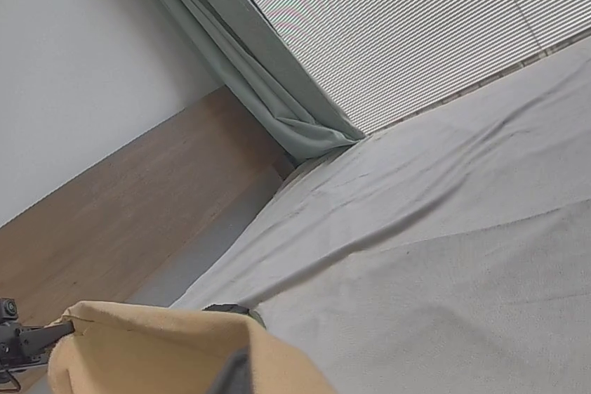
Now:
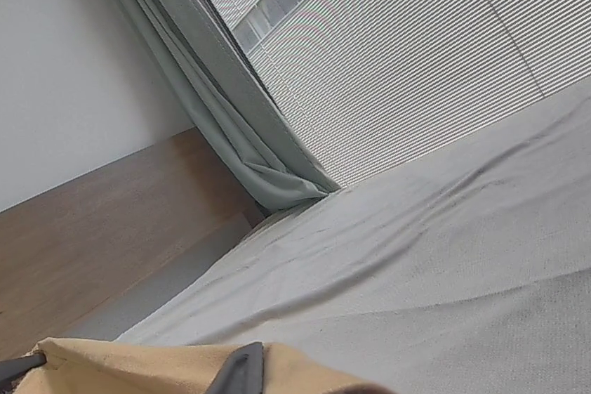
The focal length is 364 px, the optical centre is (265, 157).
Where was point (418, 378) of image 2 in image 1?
[499, 273]
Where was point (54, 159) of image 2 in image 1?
[97, 131]
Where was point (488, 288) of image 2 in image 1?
[533, 211]
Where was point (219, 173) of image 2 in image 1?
[248, 128]
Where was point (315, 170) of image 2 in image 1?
[341, 119]
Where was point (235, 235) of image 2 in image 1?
[269, 186]
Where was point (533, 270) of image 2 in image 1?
[563, 198]
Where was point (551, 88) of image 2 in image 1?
[555, 43]
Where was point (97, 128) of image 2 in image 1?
[132, 96]
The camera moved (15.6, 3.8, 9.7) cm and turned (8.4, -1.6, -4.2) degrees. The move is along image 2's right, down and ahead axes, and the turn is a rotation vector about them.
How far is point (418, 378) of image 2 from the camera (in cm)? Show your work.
In image 1: (499, 273)
Lens distortion: too large to triangulate
Estimated depth ≈ 24.9 cm
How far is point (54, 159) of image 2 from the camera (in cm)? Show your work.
In image 1: (97, 131)
Lens distortion: too large to triangulate
Estimated depth ≈ 110.7 cm
